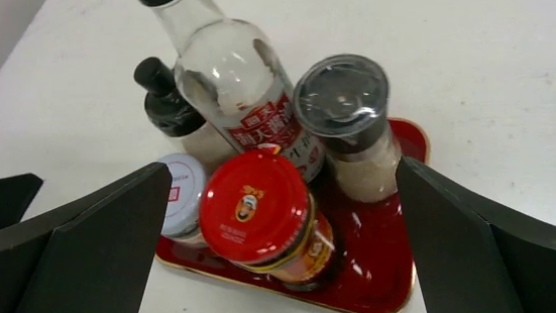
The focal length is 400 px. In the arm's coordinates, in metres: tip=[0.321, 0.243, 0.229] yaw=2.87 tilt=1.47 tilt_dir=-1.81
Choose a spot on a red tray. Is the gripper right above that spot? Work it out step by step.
Red tray: at (370, 288)
Going straight down, the gripper lands at: (368, 281)
Error right in the picture ≈ 0.001 m
Error up in the picture ≈ -0.005 m
Picture right, in the arm's axes = (cos(yaw), sin(yaw)) = (cos(2.87), sin(2.87)) = (-0.963, 0.268)
Picture up, in the arm's axes = (-sin(yaw), cos(yaw)) = (-0.268, -0.963)
Move = error right × picture right + error up × picture up = 0.001 × (-0.963, 0.268) + (-0.005) × (-0.268, -0.963) = (0.000, 0.005) m
New position = tip + move = (0.321, 0.243) + (0.000, 0.005) = (0.321, 0.248) m
Length of the move = √(0.000² + 0.005²) = 0.005 m
Lined up (within 0.02 m)? 0.005 < 0.02, so yes
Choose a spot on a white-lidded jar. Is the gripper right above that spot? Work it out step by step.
White-lidded jar: at (180, 227)
Going straight down, the gripper lands at: (368, 281)
Error right in the picture ≈ -0.119 m
Error up in the picture ≈ 0.027 m
Picture right, in the arm's axes = (cos(yaw), sin(yaw)) = (cos(2.87), sin(2.87)) = (-0.963, 0.268)
Picture up, in the arm's axes = (-sin(yaw), cos(yaw)) = (-0.268, -0.963)
Move = error right × picture right + error up × picture up = -0.119 × (-0.963, 0.268) + 0.027 × (-0.268, -0.963) = (0.107, -0.058) m
New position = tip + move = (0.321, 0.243) + (0.107, -0.058) = (0.428, 0.185) m
Length of the move = √(0.107² + (-0.058)²) = 0.122 m
Lined up (within 0.02 m)? 0.122 ≥ 0.02, so no
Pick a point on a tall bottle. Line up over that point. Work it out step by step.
Tall bottle: at (229, 74)
Going straight down, the gripper lands at: (368, 281)
Error right in the picture ≈ -0.044 m
Error up in the picture ≈ 0.082 m
Picture right, in the arm's axes = (cos(yaw), sin(yaw)) = (cos(2.87), sin(2.87)) = (-0.963, 0.268)
Picture up, in the arm's axes = (-sin(yaw), cos(yaw)) = (-0.268, -0.963)
Move = error right × picture right + error up × picture up = -0.044 × (-0.963, 0.268) + 0.082 × (-0.268, -0.963) = (0.020, -0.091) m
New position = tip + move = (0.321, 0.243) + (0.020, -0.091) = (0.341, 0.152) m
Length of the move = √(0.020² + (-0.091)²) = 0.093 m
Already lined up (within 0.02 m)? 0.093 ≥ 0.02, so no
